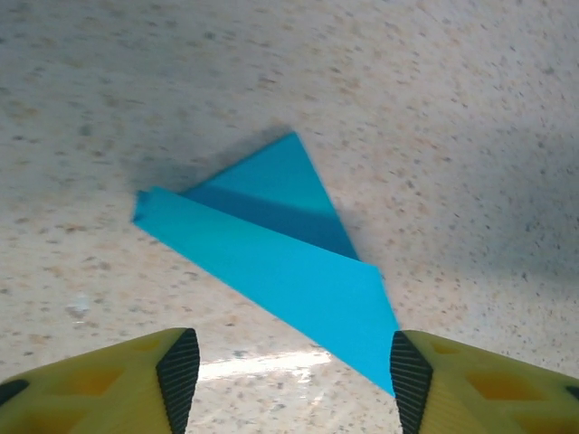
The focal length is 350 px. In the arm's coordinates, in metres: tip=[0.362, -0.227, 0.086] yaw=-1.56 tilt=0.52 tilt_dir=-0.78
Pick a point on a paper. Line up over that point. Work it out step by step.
Paper: at (260, 225)
Going straight down, the gripper lands at: (235, 274)
Offset right in the image ≈ 0.012 m
Offset up in the image ≈ 0.022 m
Image right, in the arm's axes = (cos(yaw), sin(yaw)) = (cos(-1.56), sin(-1.56)) = (0.011, -1.000)
Image up, in the arm's axes = (-sin(yaw), cos(yaw)) = (1.000, 0.011)
Move = offset right × image right + offset up × image up = 0.012 × (0.011, -1.000) + 0.022 × (1.000, 0.011) = (0.022, -0.012) m
New position = tip + move = (0.362, -0.227) + (0.022, -0.012) = (0.384, -0.239) m
Distance to move = √(0.022² + (-0.012)²) = 0.025 m
Lined up to begin with (within 0.02 m)? 0.025 ≥ 0.02, so no
